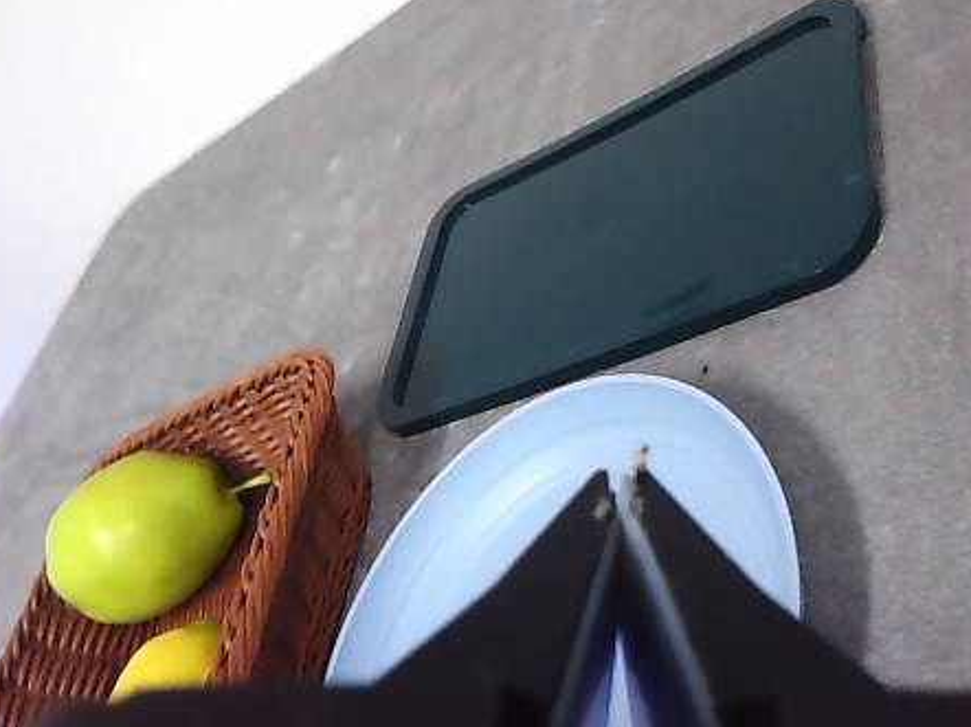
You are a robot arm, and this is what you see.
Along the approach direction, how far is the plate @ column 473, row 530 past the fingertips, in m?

The fingertips would draw even with the plate @ column 473, row 530 after a forward move of 0.23 metres.

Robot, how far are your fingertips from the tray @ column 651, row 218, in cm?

From the fingertips, the distance to the tray @ column 651, row 218 comes to 32 centimetres.

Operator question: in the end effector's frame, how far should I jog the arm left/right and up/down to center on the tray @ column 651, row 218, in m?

To line the gripper up with the tray @ column 651, row 218 in its own frame, it should move 0.01 metres right and 0.05 metres down.

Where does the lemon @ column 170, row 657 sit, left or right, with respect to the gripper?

Relative to the gripper, the lemon @ column 170, row 657 is on the left.

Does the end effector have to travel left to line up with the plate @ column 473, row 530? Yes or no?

Yes

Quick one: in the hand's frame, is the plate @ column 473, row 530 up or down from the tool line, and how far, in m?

The gripper's vertical error to the plate @ column 473, row 530, expressed in its own frame, is 0.15 metres down.

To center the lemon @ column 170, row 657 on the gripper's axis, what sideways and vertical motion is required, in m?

The sideways and vertical offset from the gripper's axis to the lemon @ column 170, row 657 is 0.18 metres left and 0.21 metres down.

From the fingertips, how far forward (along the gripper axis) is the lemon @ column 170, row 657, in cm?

In the pointing direction, the distance still to close between the jaws and the lemon @ column 170, row 657 is 22 centimetres.

